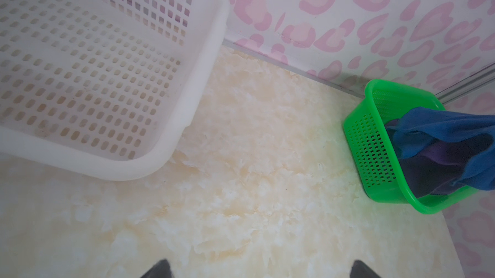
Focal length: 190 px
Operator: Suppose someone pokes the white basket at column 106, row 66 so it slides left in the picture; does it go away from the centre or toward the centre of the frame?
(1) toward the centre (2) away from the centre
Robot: 2
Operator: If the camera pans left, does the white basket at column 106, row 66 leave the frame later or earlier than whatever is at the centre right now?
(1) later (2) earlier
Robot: 1
